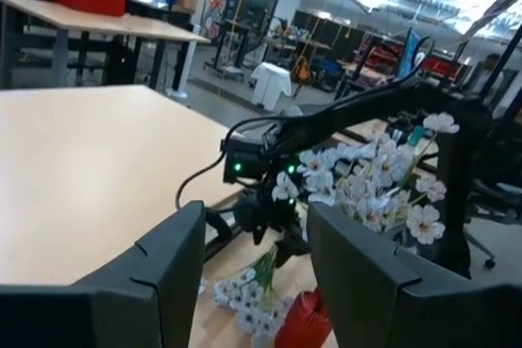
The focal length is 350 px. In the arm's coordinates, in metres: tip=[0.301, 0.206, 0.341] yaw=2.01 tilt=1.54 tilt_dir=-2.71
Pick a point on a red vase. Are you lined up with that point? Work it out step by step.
Red vase: at (305, 321)
Spot straight below the gripper: below the image
Offset right in the image ≈ 0.163 m
Offset up in the image ≈ 0.244 m
Image right, in the arm's axes = (cos(yaw), sin(yaw)) = (cos(2.01), sin(2.01)) = (-0.425, 0.905)
Image up, in the arm's axes = (-sin(yaw), cos(yaw)) = (-0.905, -0.425)
Move = offset right * image right + offset up * image up = 0.163 * (-0.425, 0.905) + 0.244 * (-0.905, -0.425) = (-0.290, 0.044) m
Goal = tip + move = (0.301, 0.206) + (-0.290, 0.044) = (0.011, 0.250) m
Length of the move = sqrt((-0.290)^2 + 0.044^2) = 0.293 m
Lined up (within 0.02 m)? 0.293 >= 0.02, so no
